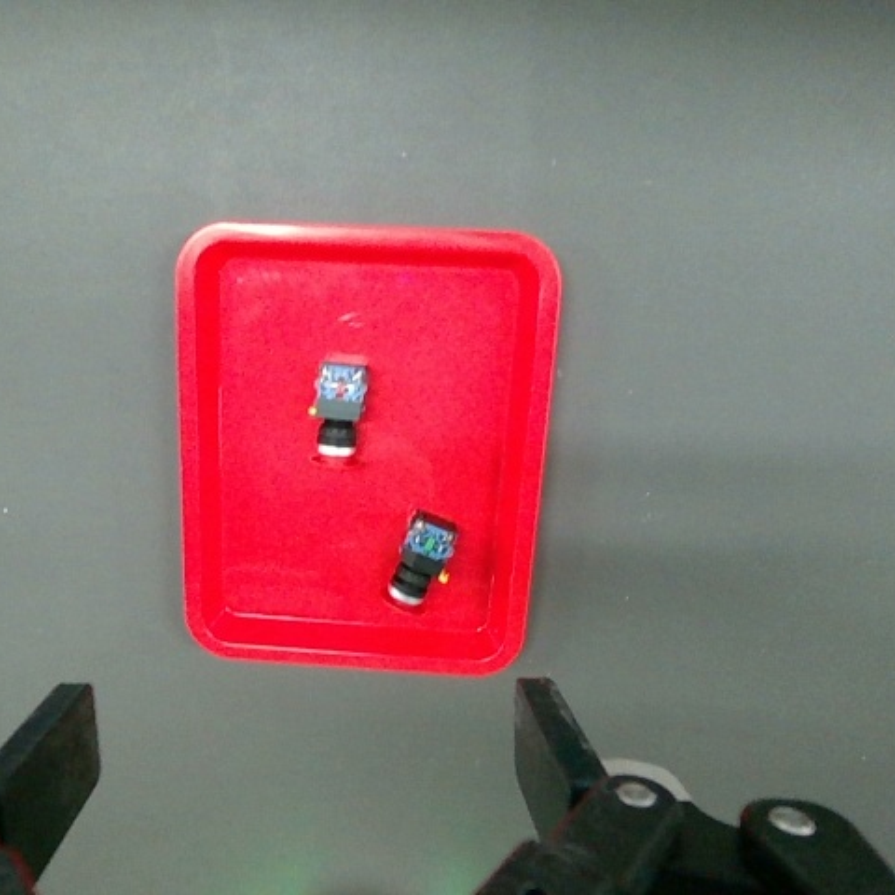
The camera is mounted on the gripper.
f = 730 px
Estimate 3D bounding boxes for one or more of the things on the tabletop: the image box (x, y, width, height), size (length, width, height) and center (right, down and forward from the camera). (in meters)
red plastic tray: [177, 224, 384, 451], [0.328, 0.264, 0.024], [-0.064, 0.008, 0.536] m

